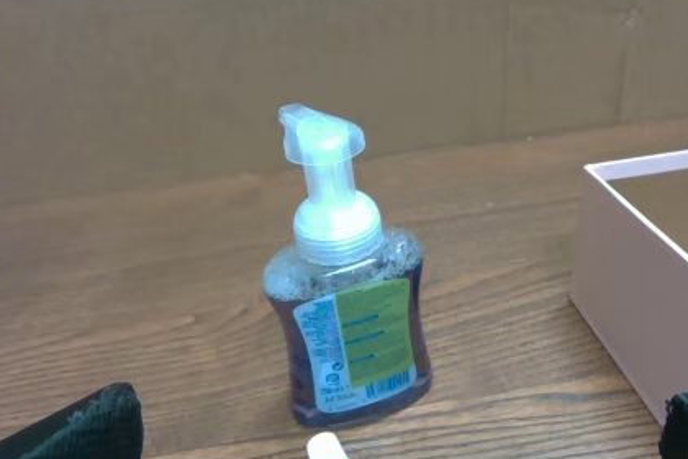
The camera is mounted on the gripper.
1. To aim at the toothpaste cap seen at (326,451), where should the TCP go, across and up or down? No need to be exact.
Move 0.04 meters left and 0.15 meters down to align with the toothpaste cap seen at (326,451).
2. sideways offset the soap pump bottle vs gripper
No need to be exact.
From here, 0.03 meters left.
3. Suppose you drive the end effector forward by 0.33 meters. Would you still come up short of the soap pump bottle? Yes or no?
no
4. how far till the fingertips are even with the toothpaste cap seen at (326,451)
No need to be exact.
About 0.12 meters, forward only.
